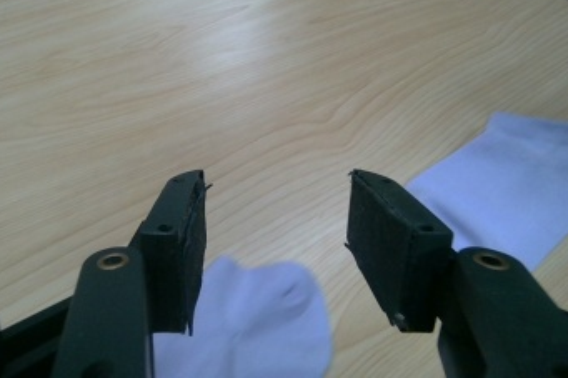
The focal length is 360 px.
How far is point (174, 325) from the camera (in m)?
0.08
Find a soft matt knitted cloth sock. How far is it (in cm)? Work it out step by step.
Pixel: (508, 190)
Edges: (481, 135), (564, 235)
Size in the image = √((564 − 481)² + (235 − 135)²) = 130 px
Real size ≈ 8.3 cm
Distance = focal length × real size ÷ size in the image = 360 × 8.3 ÷ 130 = 23.0 cm
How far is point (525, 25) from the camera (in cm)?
35.4
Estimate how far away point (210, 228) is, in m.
0.22
